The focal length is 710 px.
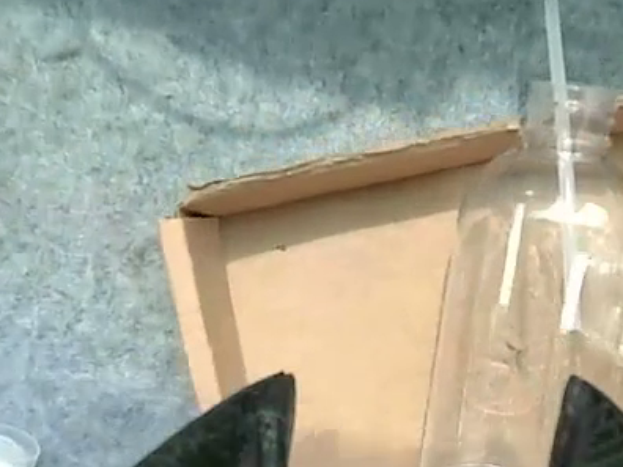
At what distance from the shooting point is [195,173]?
0.198 metres

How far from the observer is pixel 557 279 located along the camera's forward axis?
0.496ft

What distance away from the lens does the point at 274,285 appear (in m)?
0.198

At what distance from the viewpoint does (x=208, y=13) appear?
198mm

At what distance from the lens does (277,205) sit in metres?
0.197

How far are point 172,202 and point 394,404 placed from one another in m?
0.085

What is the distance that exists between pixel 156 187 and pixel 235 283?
34 millimetres

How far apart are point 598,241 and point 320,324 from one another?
0.268ft

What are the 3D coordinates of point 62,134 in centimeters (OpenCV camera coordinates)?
(-6.7, -2.7, 19.7)

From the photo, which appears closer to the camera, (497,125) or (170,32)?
(497,125)

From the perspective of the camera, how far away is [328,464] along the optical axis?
0.657ft

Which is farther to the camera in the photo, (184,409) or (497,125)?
(184,409)

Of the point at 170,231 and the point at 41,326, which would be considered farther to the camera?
the point at 41,326

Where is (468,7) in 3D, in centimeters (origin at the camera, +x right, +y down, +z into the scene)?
(4.4, -6.4, 20.1)

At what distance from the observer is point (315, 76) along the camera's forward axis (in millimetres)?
200

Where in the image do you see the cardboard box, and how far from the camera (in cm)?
(310, 324), 19.9 cm

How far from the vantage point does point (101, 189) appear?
0.198 meters

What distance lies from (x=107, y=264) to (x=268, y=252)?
1.71 inches
